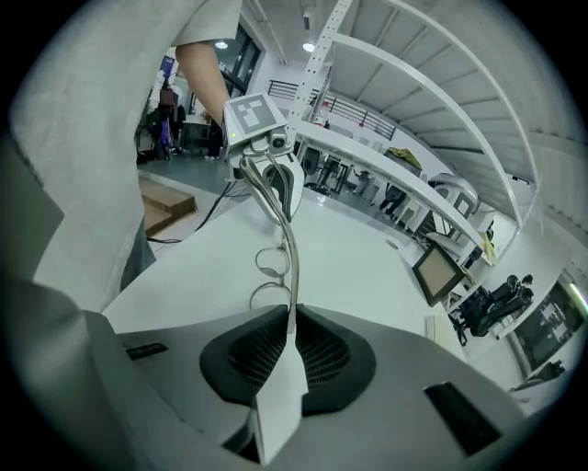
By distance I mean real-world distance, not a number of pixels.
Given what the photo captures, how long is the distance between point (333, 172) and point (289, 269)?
388.9 centimetres

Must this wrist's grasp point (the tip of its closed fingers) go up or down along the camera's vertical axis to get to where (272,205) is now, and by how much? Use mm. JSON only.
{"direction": "up", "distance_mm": 95}

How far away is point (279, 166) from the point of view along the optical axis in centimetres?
20.7

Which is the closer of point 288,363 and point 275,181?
point 288,363

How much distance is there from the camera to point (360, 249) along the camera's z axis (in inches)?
13.42

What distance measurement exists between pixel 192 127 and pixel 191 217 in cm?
278.5

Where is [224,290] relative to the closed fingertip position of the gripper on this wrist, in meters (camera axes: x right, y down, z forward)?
(-0.076, 0.013, 0.043)

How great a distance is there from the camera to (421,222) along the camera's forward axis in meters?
2.747

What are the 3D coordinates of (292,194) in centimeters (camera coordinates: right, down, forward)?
(-0.2, -6.2, 20.8)

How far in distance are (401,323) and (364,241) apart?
0.255 metres

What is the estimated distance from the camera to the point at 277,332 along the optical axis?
0.089 m

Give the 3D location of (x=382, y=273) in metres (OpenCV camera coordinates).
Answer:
(0.204, 0.089, 0.282)

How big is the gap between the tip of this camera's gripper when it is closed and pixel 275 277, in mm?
86

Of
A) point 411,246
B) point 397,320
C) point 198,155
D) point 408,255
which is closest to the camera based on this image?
point 397,320

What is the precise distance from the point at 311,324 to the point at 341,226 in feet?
1.240

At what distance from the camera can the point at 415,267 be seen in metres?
0.339

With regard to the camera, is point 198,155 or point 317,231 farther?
point 198,155

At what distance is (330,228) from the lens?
385mm

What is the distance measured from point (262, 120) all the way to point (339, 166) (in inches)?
155.50

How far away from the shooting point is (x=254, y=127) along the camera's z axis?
157 mm

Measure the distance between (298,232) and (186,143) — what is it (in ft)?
13.325

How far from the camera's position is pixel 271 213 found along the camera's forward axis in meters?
0.200

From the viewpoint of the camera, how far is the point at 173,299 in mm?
116

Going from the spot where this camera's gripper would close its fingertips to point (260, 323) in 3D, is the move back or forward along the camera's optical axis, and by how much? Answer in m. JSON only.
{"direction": "back", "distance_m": 0.031}

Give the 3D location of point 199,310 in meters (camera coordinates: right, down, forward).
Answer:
(-0.100, 0.080, 0.120)

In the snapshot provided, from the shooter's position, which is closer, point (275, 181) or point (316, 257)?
point (275, 181)

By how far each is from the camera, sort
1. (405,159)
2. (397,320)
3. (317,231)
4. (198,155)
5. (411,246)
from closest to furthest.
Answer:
(397,320) < (317,231) < (405,159) < (411,246) < (198,155)
